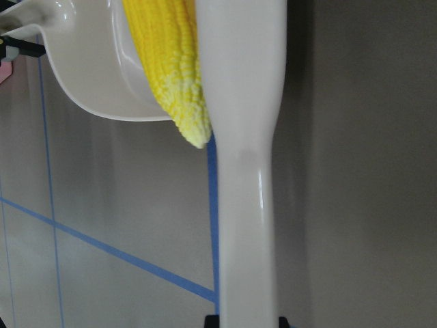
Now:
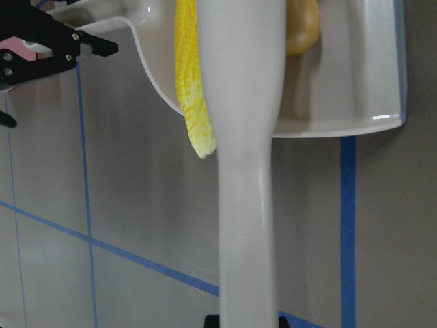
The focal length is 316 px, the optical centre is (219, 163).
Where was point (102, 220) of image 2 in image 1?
[60, 204]
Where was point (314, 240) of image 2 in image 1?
[194, 211]
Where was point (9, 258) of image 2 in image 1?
out of view
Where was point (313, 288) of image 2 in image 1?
[195, 253]
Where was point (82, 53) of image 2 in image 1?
[8, 55]
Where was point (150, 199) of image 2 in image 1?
[91, 183]
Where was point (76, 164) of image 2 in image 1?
[41, 154]
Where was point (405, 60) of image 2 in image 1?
hidden
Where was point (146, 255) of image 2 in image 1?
[91, 234]
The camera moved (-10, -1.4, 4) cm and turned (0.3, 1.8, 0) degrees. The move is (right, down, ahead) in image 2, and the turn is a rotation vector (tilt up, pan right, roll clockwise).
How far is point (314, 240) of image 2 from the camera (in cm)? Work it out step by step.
In image 1: (194, 211)
Lens distortion: small
With the camera's turn undone = (194, 211) rotated by (-0.3, -1.8, 0) degrees = (184, 213)
Disparity in x = 184 − 314 = -130 px
Pixels from centre = 184 − 219 = -35 px
Depth = (focal length × move right − pixels from centre × move ahead) ÷ disparity = (316 × (-10) − (-35) × 4) ÷ (-130) = (-3160 − (-140)) ÷ (-130) = -3020 ÷ (-130) = 23.2 cm
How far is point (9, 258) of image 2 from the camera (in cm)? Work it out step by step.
In image 1: out of view, so can't triangulate
Estimated depth ≈ 83.5 cm
